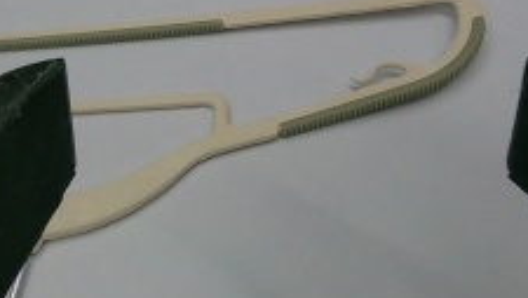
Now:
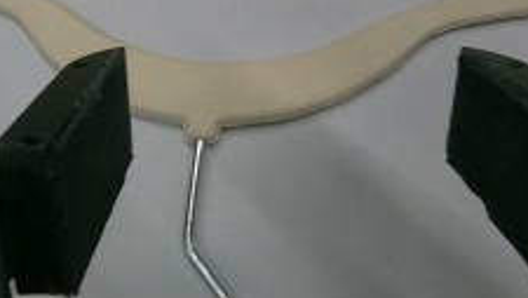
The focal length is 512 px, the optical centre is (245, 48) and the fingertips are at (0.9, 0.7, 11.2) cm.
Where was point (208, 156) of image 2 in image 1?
[31, 264]
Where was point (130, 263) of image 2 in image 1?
out of view
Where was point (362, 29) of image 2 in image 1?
[151, 162]
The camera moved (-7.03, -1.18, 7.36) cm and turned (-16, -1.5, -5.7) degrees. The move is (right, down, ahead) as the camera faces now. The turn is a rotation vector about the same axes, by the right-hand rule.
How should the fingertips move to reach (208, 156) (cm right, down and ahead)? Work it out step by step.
In image 1: (31, 264)
Lens distortion: small
Without the rotation = (31, 264) rotated by (16, 1.5, 5.7) degrees = (48, 89)
Parallax in x = 48 - 208 = -160 px
Pixels from centre = 48 - 245 = -197 px
Depth = (focal length * move right - pixels from centre * move ahead) / parallax = (512 * (-7.03) - (-197) * 7.36) / (-160) = (-3599.36 - (-1449.92)) / (-160) = -2149.44 / (-160) = 13.4 cm
Right of the camera = (x - centre x) * depth / focal length = (208 - 245) * 13.4 / 512 = -1.0 cm
Down from the camera = (y - centre y) * depth / focal length = (156 - 48) * 13.4 / 512 = 2.8 cm
From the fingertips = (right, down, depth) - fingertips = (-1.0, 2.8, 13.4) - (0.9, 0.7, 11.2) = (-1.9, 2.1, 2.2) cm
Would the fingertips close on that exact spot? no
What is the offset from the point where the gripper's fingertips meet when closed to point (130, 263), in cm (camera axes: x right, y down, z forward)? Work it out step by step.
In image 1: out of view, so can't triangulate
Depth by eye ≈ 12.2 cm
Right of the camera = (x - centre x) * depth / focal length = (130 - 245) * 12.2 / 512 = -2.7 cm
Down from the camera = (y - centre y) * depth / focal length = (263 - 48) * 12.2 / 512 = 5.1 cm
From the fingertips = (right, down, depth) - fingertips = (-2.7, 5.1, 12.2) - (0.9, 0.7, 11.2) = (-3.6, 4.4, 1.0) cm
Would the fingertips close on that exact spot? no
